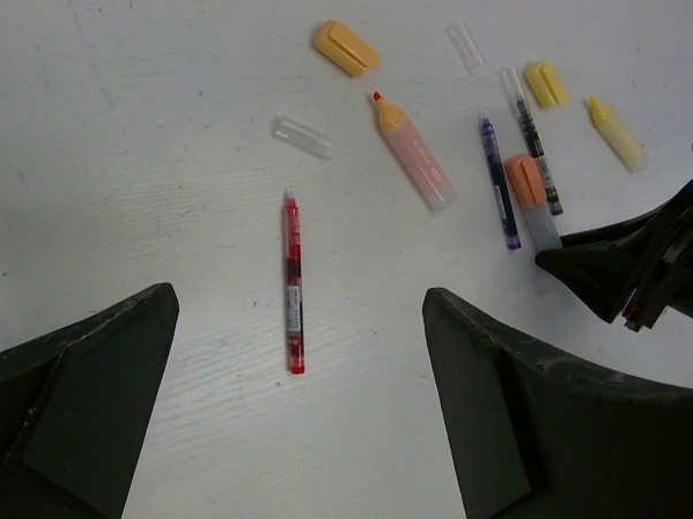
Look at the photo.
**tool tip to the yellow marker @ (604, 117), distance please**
~44.5cm

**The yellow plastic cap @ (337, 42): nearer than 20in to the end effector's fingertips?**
yes

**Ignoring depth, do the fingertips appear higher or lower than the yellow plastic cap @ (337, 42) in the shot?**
lower

